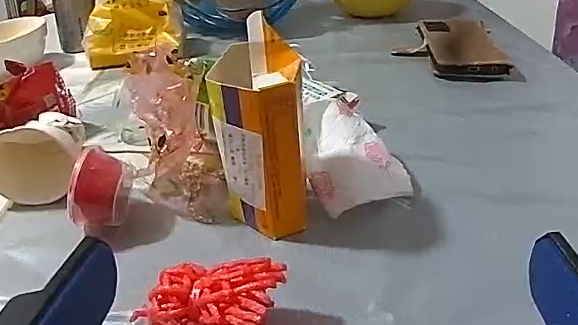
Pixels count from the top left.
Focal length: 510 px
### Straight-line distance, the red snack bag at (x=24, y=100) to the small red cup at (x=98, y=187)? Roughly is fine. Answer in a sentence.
In the real scene, the red snack bag and the small red cup at (x=98, y=187) are separated by 17 cm, point to point.

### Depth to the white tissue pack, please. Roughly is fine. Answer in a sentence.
From the viewpoint of this photo, the white tissue pack is 34 cm away.

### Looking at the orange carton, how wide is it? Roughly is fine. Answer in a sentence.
The real-world width of the orange carton is close to 5 cm.

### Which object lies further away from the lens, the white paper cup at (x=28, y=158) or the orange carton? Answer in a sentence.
Out of the white paper cup at (x=28, y=158) and the orange carton, the one further from the camera is the white paper cup.

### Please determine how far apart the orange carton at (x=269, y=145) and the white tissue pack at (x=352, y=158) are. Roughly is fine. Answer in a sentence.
The distance of the orange carton from the white tissue pack is about 8 cm.

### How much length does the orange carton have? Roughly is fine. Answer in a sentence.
The true length of the orange carton, not its pixel size, is 14 cm.

